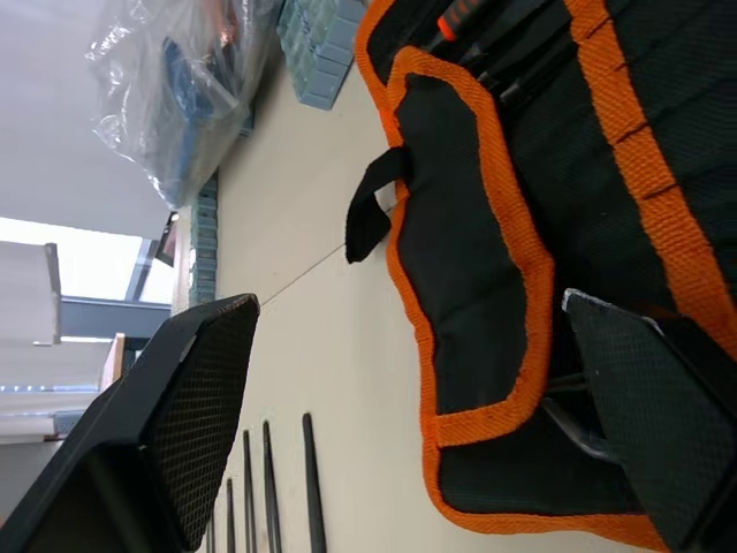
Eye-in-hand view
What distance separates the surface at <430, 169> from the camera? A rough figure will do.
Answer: It's 0.17 meters away.
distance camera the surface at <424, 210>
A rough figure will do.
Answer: Depth: 0.17 meters.
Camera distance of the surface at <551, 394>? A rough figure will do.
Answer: I'd estimate 0.12 meters.
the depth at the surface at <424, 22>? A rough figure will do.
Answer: It's 0.18 meters away.
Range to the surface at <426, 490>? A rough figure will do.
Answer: Maybe 0.15 meters.
